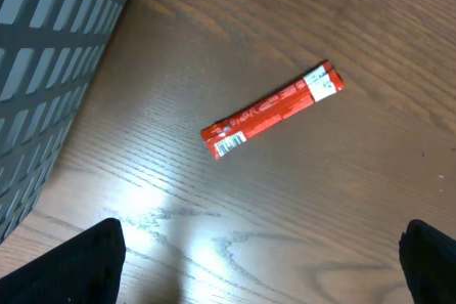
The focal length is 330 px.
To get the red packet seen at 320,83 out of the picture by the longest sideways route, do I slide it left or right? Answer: Left.
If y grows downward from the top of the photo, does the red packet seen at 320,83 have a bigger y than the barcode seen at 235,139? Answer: No.
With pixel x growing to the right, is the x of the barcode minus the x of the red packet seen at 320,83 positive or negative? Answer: Negative.
